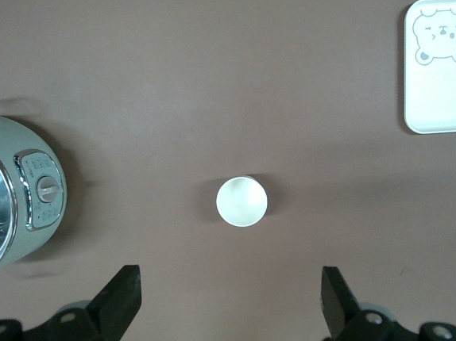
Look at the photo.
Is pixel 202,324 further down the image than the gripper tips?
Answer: Yes.
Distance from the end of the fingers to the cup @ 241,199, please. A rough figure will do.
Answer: Approx. 38 centimetres.
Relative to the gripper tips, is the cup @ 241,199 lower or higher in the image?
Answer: Higher.
